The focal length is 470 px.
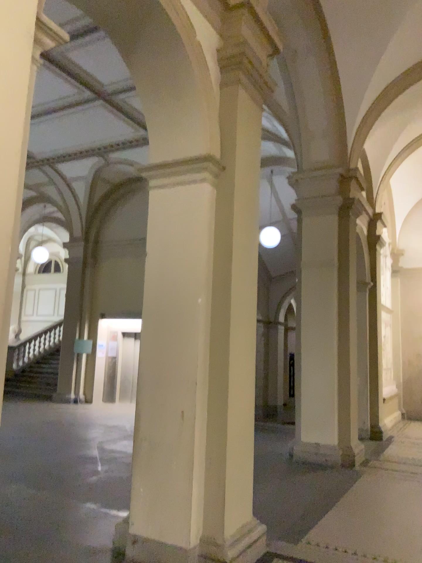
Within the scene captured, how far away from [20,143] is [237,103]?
2617 millimetres

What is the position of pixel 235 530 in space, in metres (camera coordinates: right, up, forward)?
(0.18, -1.98, 3.73)

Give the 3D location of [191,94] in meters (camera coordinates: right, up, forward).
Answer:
(-0.17, 1.51, 3.85)

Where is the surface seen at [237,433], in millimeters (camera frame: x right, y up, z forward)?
(213, -1281, 3939)

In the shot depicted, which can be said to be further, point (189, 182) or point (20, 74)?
point (189, 182)

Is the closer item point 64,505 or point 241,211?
point 241,211

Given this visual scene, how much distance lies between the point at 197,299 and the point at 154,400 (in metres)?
0.89

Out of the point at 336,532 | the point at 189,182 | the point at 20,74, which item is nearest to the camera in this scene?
the point at 20,74

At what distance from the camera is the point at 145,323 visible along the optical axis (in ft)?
13.0

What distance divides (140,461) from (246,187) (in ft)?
8.15

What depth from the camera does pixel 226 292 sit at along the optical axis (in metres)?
3.95

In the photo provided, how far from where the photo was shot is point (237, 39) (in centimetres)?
417

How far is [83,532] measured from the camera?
4.11 meters

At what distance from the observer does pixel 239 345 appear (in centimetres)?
403

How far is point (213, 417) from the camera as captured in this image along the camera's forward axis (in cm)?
366

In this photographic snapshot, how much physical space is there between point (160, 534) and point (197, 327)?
1.57 meters

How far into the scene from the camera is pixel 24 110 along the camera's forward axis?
2.06 metres

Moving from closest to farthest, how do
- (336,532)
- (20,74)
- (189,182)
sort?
(20,74) < (189,182) < (336,532)

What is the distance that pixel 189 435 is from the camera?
358 cm

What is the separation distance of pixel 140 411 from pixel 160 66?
2803 millimetres

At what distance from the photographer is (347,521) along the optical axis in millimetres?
4477

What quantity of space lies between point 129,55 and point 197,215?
55.7 inches
